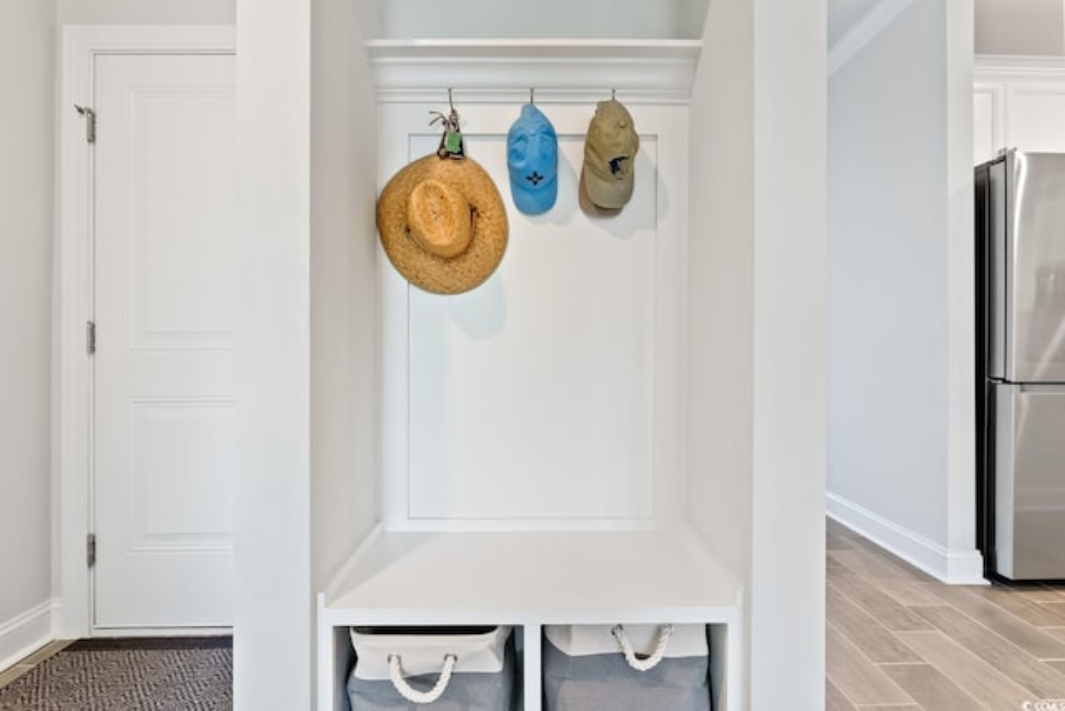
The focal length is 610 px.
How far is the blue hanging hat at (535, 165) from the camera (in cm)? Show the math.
Edge pixels: (531, 102), (531, 216)
True span ≈ 28.2 cm
Span in the image = 216 - 102 = 114 px
Distance = focal length · true span / span in the image = 610 · 28.2 / 114 = 150.9 cm
